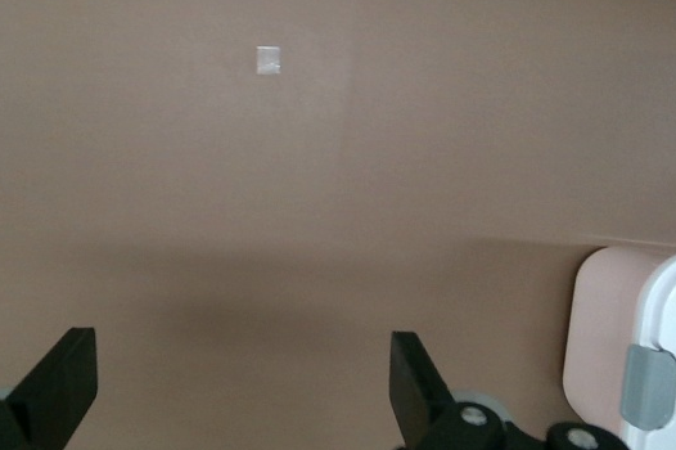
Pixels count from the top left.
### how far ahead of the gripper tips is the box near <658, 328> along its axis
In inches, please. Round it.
To be level with the box near <658, 328>, the gripper must still advance 9 inches.

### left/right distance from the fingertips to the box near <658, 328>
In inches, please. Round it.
To line the gripper up with the box near <658, 328>, it needs to move 12 inches to the right.

